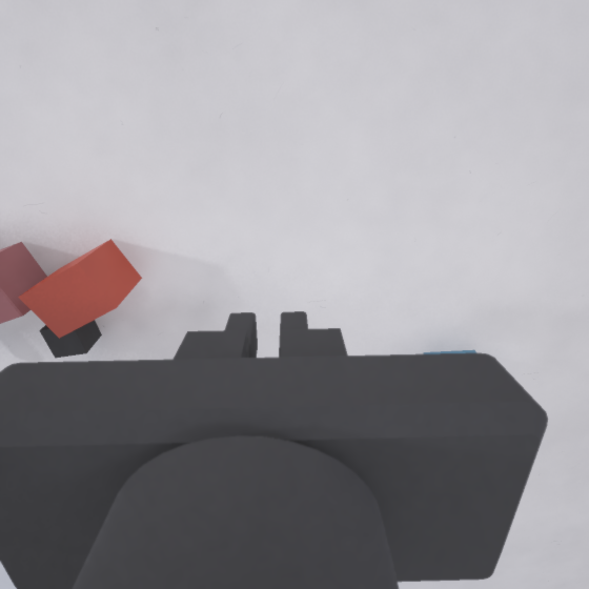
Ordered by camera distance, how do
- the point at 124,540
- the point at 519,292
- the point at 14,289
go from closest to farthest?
the point at 124,540
the point at 14,289
the point at 519,292

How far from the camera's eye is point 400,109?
183 mm

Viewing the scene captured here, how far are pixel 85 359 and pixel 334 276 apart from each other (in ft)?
0.603

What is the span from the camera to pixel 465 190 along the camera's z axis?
202mm

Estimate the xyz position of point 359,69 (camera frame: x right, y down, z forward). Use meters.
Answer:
(0.032, -0.111, 0.174)

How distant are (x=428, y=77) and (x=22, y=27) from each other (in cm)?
19.3

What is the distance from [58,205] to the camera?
200mm

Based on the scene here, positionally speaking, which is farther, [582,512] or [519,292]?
[582,512]

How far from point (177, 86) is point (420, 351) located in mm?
221

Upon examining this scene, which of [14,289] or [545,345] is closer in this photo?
[14,289]

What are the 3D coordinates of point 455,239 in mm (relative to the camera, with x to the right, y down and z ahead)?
(98, -34, 216)

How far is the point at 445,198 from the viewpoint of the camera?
0.669ft

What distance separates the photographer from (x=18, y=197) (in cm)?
19.8

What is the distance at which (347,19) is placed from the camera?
0.541 feet

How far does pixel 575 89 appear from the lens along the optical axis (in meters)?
0.181

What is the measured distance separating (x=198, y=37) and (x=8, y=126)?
10.8 cm

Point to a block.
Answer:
(73, 340)

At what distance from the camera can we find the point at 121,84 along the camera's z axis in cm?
17.4
